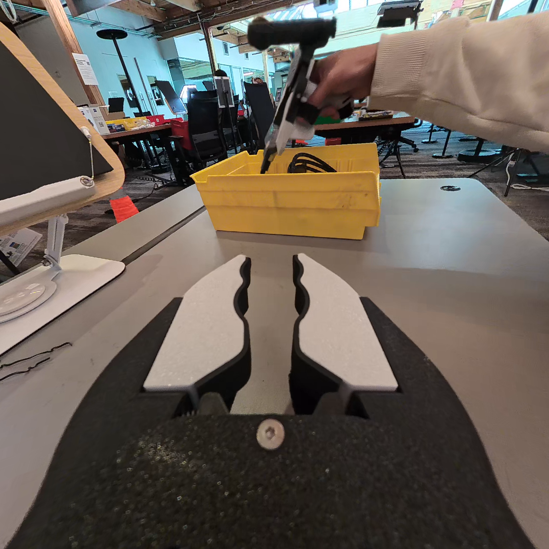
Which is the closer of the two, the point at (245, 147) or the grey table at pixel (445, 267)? grey table at pixel (445, 267)
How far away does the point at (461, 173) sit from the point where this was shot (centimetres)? 256.5
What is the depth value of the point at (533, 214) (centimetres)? 169.4
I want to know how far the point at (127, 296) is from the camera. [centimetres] 30.2
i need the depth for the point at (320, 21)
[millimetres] 325
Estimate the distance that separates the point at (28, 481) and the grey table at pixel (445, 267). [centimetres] 41.9
